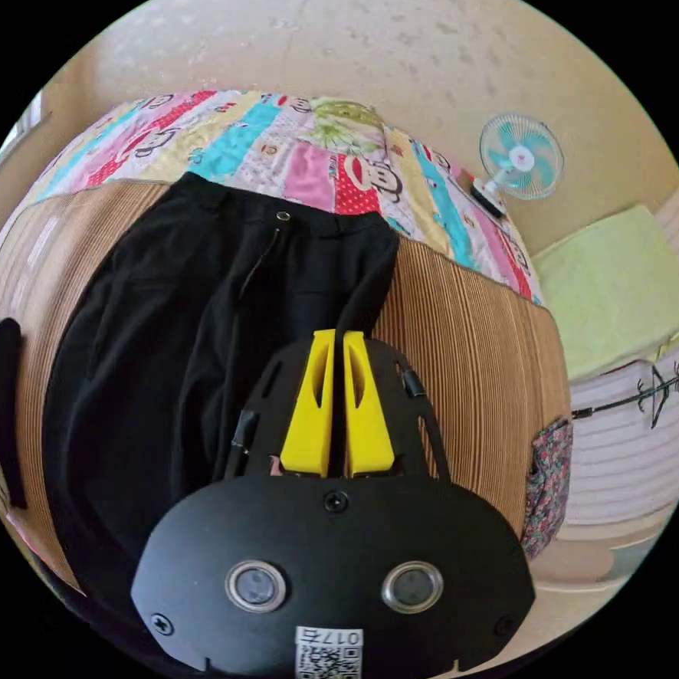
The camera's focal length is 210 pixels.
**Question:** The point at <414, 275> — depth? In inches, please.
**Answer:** From the viewpoint of this photo, the point at <414, 275> is 15 inches away.

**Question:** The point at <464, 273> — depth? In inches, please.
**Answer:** From the viewpoint of this photo, the point at <464, 273> is 17 inches away.

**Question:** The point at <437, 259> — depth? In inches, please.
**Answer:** From the viewpoint of this photo, the point at <437, 259> is 16 inches away.

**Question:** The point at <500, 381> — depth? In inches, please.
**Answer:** From the viewpoint of this photo, the point at <500, 381> is 15 inches away.

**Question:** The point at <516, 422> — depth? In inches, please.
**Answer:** From the viewpoint of this photo, the point at <516, 422> is 14 inches away.

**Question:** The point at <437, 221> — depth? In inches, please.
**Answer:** From the viewpoint of this photo, the point at <437, 221> is 18 inches away.

